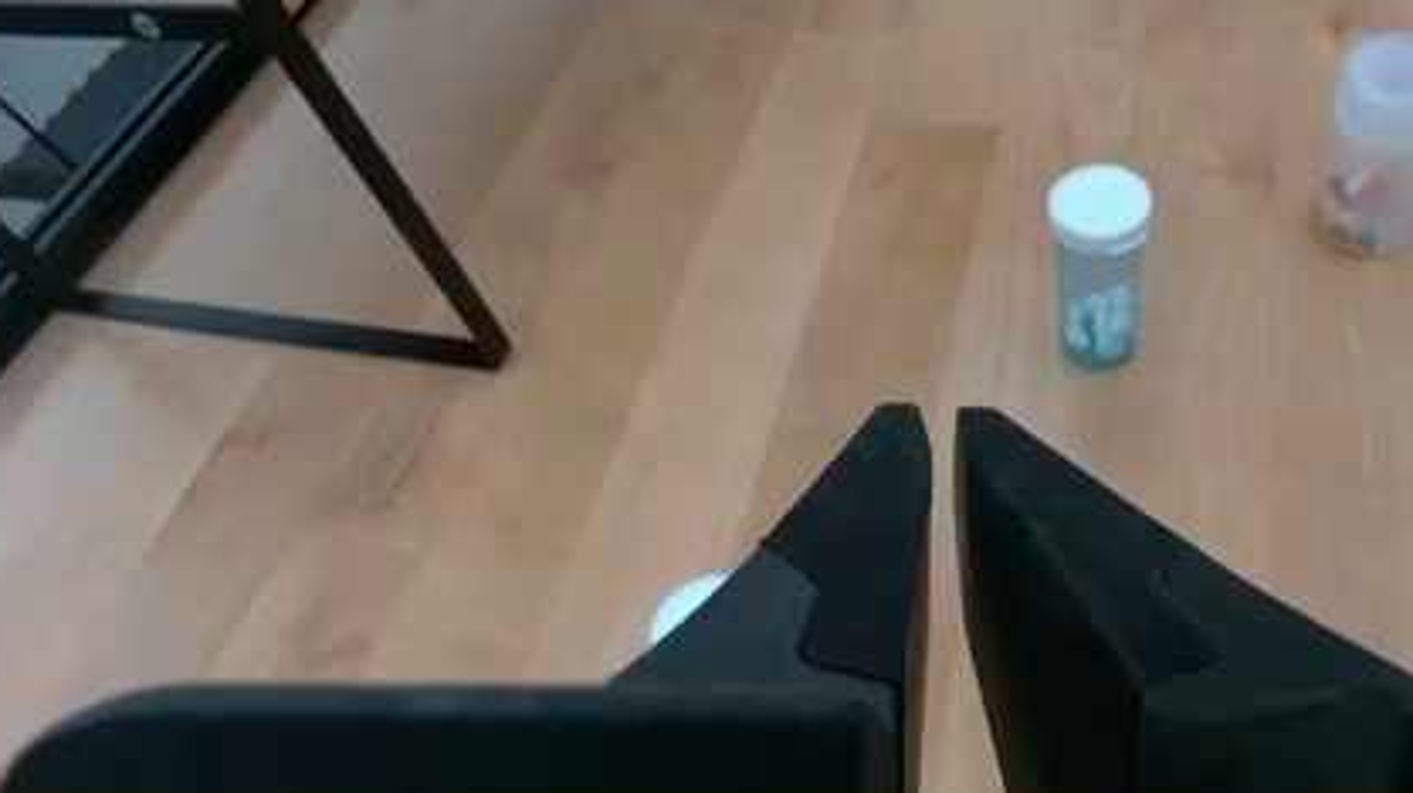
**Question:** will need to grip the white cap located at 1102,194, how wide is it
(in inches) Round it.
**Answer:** roughly 1 inch

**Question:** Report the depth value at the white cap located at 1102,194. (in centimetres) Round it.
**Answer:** Depth: 28 centimetres.

